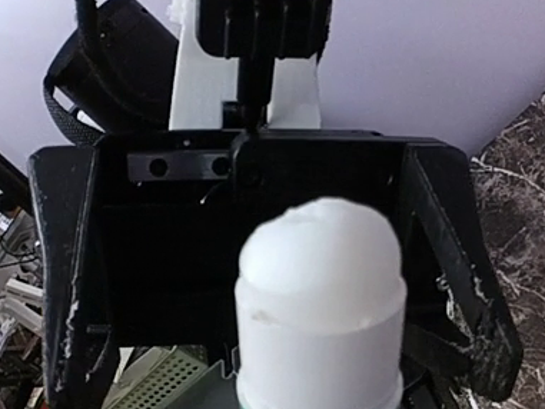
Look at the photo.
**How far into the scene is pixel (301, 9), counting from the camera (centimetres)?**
13.0 centimetres

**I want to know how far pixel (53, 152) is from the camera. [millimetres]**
127 millimetres

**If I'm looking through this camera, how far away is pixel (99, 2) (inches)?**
22.2 inches

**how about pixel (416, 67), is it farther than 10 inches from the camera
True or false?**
true

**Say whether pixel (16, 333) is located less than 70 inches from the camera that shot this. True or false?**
false

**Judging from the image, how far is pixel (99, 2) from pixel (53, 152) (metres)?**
0.525 metres

